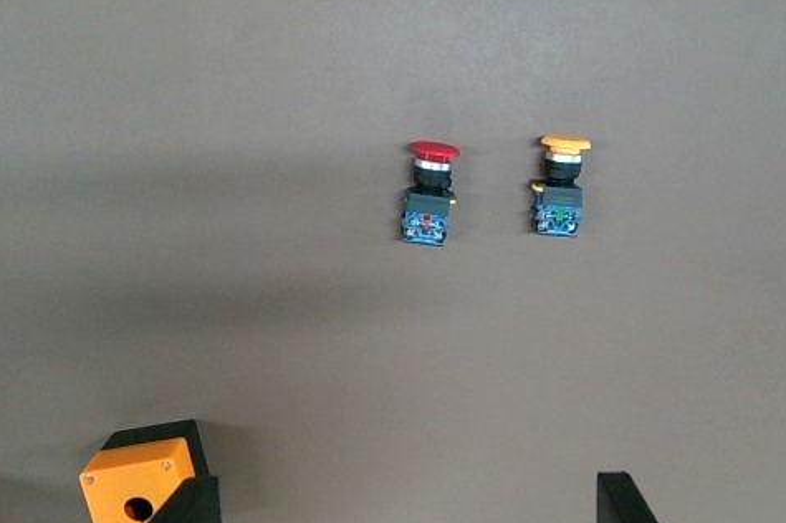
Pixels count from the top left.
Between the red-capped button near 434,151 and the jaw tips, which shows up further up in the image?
The red-capped button near 434,151
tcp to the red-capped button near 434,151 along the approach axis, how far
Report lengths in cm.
Roughly 33.3 cm
